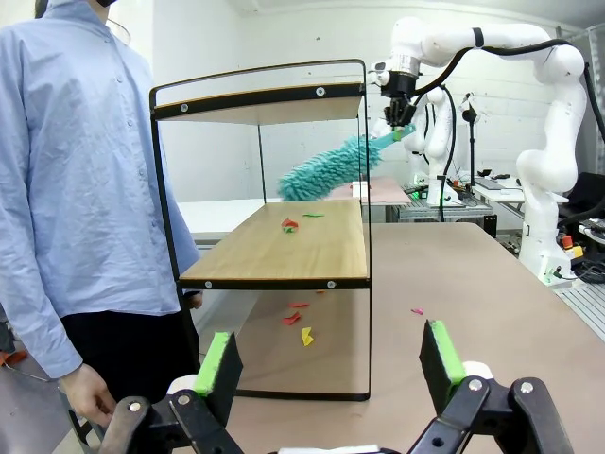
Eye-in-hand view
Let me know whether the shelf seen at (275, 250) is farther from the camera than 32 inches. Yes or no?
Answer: No.
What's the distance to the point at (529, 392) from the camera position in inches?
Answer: Approximately 3.2 inches.
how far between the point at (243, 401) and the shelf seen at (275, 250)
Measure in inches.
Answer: It comes to 7.5 inches.
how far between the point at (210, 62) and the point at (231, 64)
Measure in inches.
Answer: roughly 21.2 inches
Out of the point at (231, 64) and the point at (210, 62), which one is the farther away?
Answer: The point at (231, 64), I'd say.
